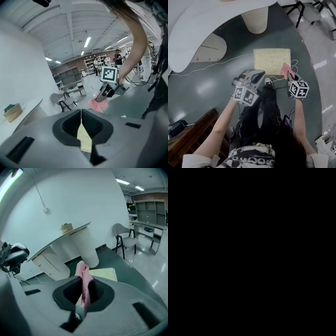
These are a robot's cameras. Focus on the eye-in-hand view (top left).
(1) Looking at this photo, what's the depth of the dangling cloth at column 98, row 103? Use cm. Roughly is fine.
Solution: roughly 27 centimeters
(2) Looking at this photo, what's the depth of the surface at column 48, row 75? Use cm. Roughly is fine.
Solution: roughly 145 centimeters
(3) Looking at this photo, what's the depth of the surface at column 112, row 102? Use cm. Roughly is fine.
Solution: roughly 103 centimeters
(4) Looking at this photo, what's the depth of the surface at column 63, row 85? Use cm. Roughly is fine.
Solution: roughly 214 centimeters
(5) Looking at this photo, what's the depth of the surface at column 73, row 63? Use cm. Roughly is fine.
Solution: roughly 466 centimeters
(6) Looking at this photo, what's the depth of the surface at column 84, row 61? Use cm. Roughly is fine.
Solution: roughly 473 centimeters
